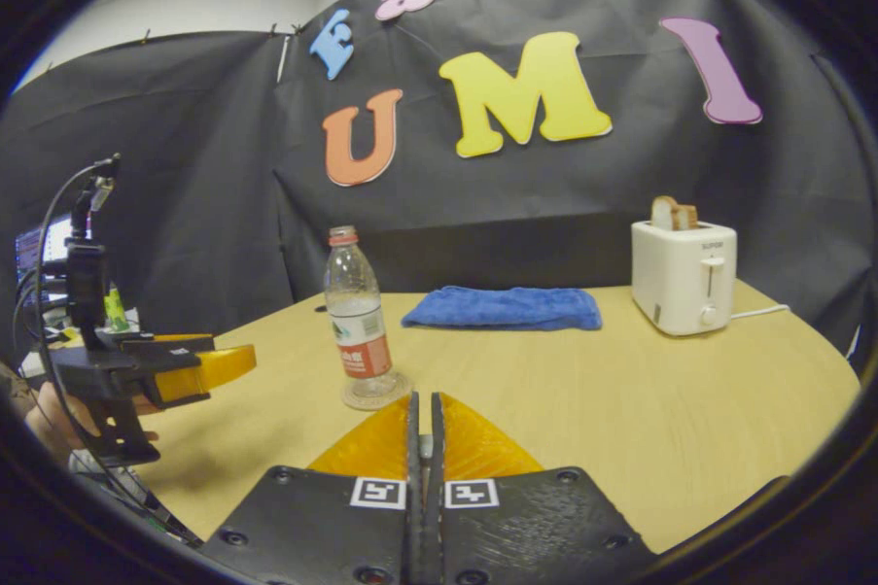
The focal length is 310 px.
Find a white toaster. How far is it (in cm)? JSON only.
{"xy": [684, 260], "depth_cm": 30.6}
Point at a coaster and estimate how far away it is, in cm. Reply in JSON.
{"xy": [369, 404], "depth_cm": 32.3}
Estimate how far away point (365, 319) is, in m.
0.32
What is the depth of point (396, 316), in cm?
65.5
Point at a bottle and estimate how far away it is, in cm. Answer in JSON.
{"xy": [352, 290], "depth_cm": 31.4}
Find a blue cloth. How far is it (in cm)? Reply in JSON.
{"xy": [516, 309], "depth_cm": 52.8}
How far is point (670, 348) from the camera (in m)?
0.31
